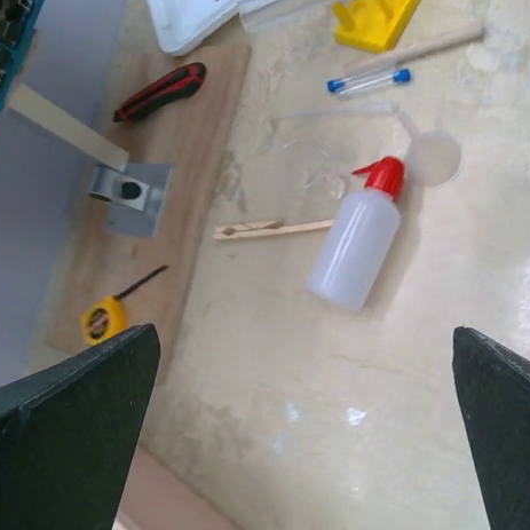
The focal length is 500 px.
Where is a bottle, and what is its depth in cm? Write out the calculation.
Position in the image: (350, 260)
Endpoints: (332, 302), (394, 158)
Span in the image = √((394 − 332)² + (302 − 158)²) = 157 px
Physical span ≈ 14.8 cm
Depth = focal length × physical span / span in the image = 500 × 14.8 / 157 = 47.1 cm
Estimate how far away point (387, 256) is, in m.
0.492
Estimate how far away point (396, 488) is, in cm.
44.0
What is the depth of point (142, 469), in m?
0.511
